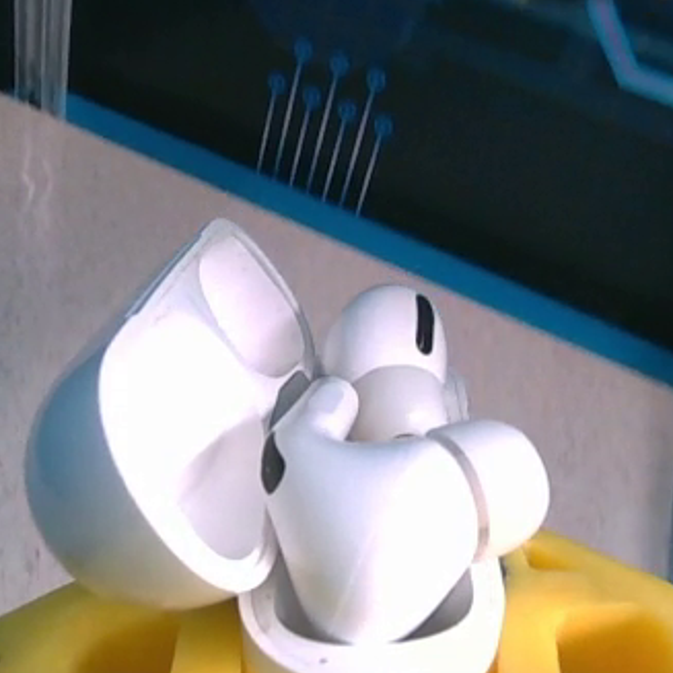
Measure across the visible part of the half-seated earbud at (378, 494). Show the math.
Real size ≈ 2.0 cm
Opposite edges: (287, 569), (471, 420)
Apparent size = √((471 - 287)² + (569 - 420)²) = 237 px
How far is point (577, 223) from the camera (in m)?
0.701
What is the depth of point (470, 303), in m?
0.691
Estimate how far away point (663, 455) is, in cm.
59.0
